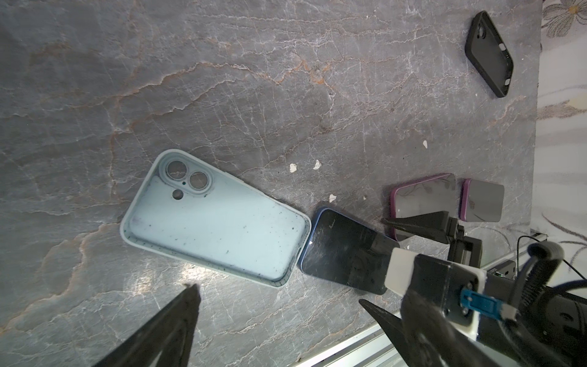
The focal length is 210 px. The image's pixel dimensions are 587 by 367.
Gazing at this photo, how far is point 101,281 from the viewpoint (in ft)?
0.496

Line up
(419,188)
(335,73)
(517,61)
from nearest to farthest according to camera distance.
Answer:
1. (335,73)
2. (419,188)
3. (517,61)

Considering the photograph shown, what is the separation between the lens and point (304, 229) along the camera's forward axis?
0.741ft

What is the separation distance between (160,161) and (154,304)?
0.357 ft

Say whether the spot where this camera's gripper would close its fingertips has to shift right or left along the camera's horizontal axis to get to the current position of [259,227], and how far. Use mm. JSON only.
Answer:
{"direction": "left", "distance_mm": 40}

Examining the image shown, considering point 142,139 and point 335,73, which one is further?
point 335,73

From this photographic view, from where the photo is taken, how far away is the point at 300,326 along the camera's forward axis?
0.230 m

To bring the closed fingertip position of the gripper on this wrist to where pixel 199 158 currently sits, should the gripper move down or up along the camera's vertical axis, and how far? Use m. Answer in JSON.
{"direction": "up", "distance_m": 0.069}

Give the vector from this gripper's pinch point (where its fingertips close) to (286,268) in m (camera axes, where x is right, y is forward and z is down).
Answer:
(-0.014, 0.123, 0.036)

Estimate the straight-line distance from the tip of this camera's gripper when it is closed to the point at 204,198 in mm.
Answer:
124

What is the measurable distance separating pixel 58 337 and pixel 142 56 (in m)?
0.196

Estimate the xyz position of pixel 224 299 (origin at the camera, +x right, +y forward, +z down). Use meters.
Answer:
(-0.071, 0.191, 0.103)

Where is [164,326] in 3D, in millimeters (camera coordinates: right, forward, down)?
(-48, 72, 47)

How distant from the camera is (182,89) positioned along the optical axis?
0.167m

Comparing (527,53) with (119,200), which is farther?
(527,53)

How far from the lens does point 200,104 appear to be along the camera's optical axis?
0.173 meters

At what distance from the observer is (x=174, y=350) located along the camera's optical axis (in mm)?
80

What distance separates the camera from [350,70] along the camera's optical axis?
0.239 m

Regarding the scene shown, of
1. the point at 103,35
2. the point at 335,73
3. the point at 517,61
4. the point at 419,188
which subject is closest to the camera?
the point at 103,35

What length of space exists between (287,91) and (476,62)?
1.175 ft

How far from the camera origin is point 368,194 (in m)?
0.264

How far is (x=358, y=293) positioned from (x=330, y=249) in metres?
0.084

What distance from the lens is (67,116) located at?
0.138m

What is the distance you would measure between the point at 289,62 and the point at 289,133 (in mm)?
66

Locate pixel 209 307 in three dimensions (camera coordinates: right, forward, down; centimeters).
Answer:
(-8.3, 18.6, 10.8)

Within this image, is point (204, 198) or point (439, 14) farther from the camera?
point (439, 14)

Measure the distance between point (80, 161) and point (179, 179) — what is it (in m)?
0.061
